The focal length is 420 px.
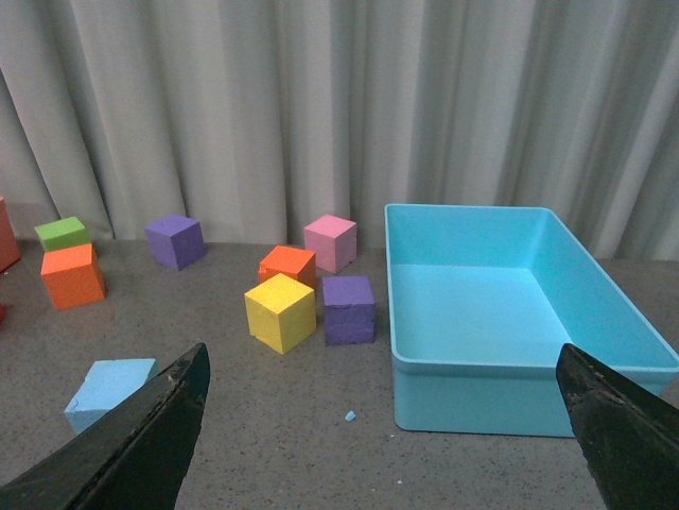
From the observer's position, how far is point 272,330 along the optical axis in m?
0.484

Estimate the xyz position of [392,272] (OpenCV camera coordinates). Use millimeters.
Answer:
(80, 19, 653)

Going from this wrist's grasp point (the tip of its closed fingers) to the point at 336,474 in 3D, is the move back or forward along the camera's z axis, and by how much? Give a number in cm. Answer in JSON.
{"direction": "forward", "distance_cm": 26.5}

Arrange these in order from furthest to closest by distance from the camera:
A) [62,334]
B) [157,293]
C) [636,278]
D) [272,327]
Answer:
[636,278] > [157,293] > [62,334] > [272,327]

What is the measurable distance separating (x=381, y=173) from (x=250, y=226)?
237 millimetres

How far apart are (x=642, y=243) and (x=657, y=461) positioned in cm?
80.1

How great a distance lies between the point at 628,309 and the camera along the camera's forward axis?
0.408 metres

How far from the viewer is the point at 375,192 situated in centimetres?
72.1

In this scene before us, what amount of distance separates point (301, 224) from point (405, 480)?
479mm

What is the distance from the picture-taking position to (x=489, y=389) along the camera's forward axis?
13.97 inches

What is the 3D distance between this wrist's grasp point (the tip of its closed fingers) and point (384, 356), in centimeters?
40.1

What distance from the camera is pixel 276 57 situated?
610mm

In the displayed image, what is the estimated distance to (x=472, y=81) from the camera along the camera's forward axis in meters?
0.632

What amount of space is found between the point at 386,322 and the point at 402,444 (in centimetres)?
18.0

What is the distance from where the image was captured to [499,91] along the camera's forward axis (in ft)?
1.975

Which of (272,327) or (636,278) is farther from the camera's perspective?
(636,278)

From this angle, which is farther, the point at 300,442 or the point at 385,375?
the point at 385,375

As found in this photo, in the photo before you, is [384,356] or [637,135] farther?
[637,135]

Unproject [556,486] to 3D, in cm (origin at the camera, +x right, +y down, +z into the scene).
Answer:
(18.3, 19.1, 35.4)

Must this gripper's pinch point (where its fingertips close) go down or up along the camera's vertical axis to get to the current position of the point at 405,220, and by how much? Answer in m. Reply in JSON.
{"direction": "up", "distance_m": 0.083}

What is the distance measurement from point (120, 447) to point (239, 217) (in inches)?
26.63

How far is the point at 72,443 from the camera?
67mm

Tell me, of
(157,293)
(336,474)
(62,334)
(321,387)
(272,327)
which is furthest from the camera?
(157,293)

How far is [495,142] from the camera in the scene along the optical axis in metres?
0.635

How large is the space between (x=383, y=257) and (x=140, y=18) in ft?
1.603

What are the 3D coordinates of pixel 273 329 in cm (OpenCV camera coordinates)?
(-7.6, 7.9, 48.1)

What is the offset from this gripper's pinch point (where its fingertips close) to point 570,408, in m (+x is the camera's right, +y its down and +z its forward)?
(0.044, 0.011, -0.006)
